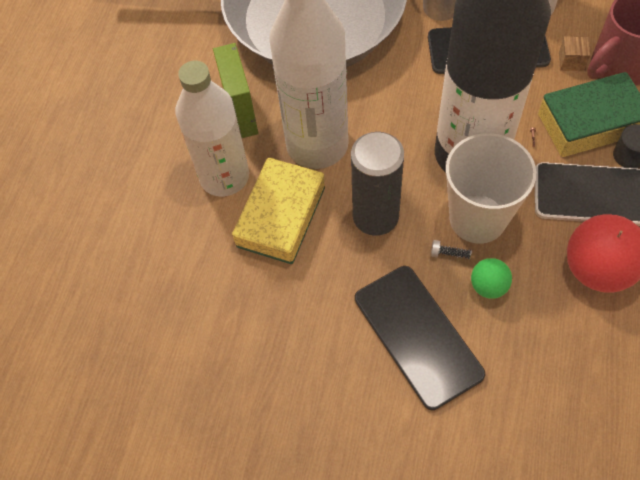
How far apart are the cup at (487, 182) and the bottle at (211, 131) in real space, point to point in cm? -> That's roughly 31.2 cm.
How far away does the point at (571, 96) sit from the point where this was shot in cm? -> It's 90.1 cm away.
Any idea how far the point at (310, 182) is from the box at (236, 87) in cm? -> Around 13.7 cm.
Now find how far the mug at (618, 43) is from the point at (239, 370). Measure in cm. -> Just about 57.0 cm.
